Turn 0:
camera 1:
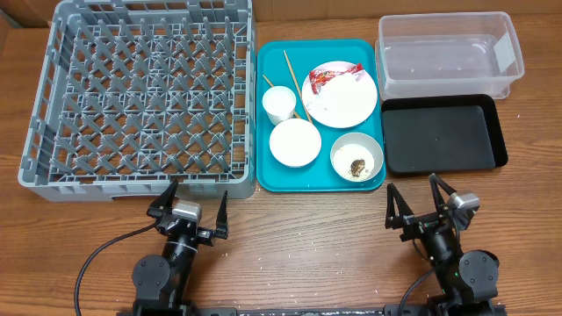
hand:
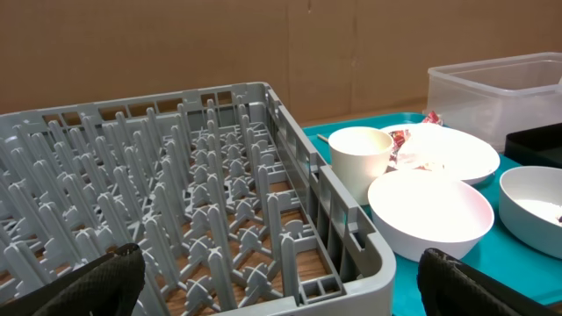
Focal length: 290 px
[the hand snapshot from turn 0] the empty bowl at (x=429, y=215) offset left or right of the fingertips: Right 6.8 inches
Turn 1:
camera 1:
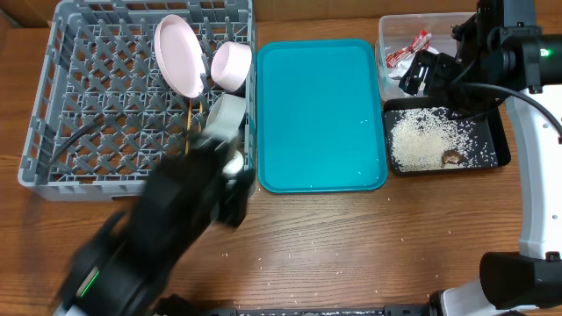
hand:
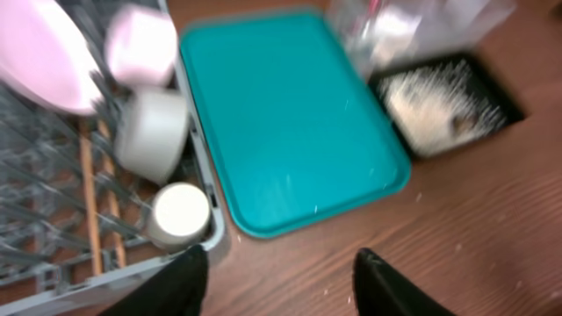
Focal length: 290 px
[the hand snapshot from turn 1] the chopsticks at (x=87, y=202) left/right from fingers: Left 9.9 inches
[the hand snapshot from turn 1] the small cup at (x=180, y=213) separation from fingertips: 9.1 inches
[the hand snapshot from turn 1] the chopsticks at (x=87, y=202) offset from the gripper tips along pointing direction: 9.2 inches
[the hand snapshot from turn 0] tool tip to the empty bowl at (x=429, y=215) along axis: 7.9 inches
